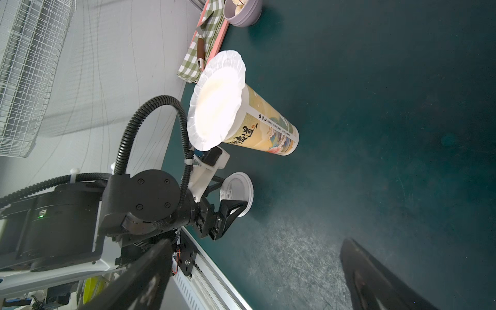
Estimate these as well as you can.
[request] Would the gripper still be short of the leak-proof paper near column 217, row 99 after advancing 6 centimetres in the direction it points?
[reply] Yes
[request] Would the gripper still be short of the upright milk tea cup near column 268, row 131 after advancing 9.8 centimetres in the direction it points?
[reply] Yes
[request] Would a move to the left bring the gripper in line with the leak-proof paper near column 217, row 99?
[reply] Yes
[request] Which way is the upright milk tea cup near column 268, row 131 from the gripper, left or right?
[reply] Right
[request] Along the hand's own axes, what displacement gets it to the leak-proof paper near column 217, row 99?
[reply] 4.4 centimetres left; 4.6 centimetres up; 16.0 centimetres forward
